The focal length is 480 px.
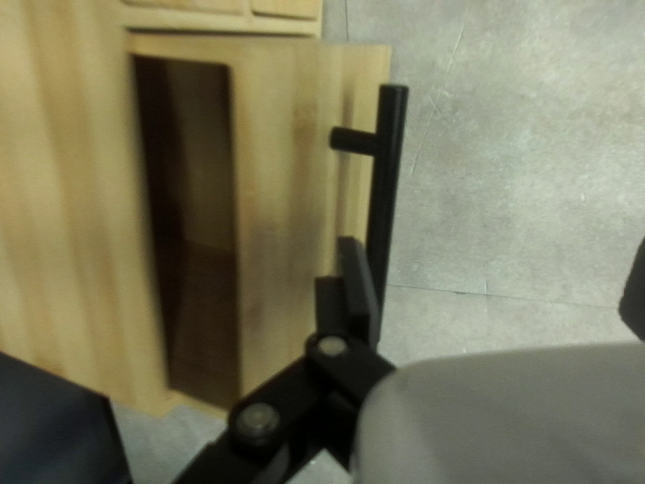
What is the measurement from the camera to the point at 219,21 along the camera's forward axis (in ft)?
0.642

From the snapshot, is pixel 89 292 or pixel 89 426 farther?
pixel 89 426

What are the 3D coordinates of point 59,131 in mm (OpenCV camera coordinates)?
(-94, -40, 173)

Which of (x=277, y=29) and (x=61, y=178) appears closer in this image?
(x=61, y=178)

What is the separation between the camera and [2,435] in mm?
542

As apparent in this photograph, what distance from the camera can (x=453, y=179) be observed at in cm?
28.6

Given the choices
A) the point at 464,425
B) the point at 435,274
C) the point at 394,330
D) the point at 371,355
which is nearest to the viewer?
the point at 464,425

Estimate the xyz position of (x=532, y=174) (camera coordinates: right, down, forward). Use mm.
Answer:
(116, -37, 267)

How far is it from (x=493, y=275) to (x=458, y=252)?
2.5 centimetres

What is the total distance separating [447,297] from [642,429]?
250mm

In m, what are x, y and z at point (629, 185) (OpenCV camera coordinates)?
(0.158, -0.029, 0.249)

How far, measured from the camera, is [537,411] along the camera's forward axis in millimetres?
72

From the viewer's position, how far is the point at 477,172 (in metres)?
0.279

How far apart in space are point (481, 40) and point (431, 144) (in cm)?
6.0

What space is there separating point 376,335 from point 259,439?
0.040m

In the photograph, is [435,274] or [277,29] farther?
[435,274]

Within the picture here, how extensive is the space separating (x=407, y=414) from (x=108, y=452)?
0.716 m

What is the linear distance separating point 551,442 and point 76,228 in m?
0.181

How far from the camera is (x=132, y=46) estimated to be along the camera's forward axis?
0.158 meters

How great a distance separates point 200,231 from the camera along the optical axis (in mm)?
317

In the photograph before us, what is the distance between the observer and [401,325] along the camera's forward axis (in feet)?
1.106

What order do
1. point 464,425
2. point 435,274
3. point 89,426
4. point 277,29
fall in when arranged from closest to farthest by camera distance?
point 464,425
point 277,29
point 435,274
point 89,426

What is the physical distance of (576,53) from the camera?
23.8 centimetres
